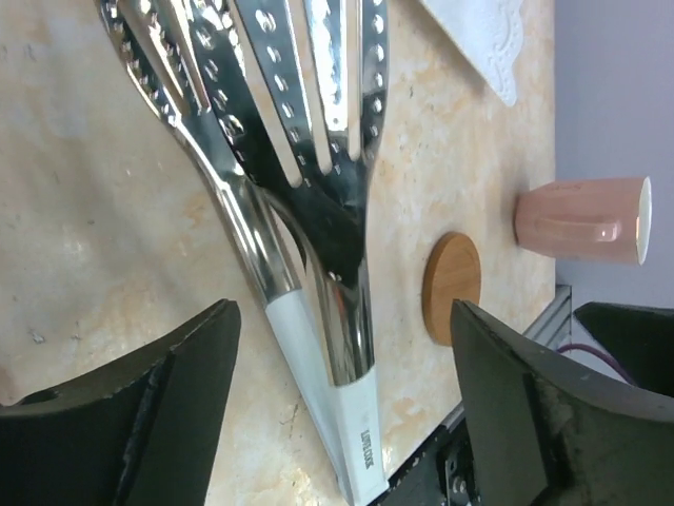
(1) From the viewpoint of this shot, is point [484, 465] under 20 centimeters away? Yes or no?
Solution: Yes
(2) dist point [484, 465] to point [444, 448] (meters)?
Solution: 0.276 meters
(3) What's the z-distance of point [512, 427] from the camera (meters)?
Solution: 0.097 meters
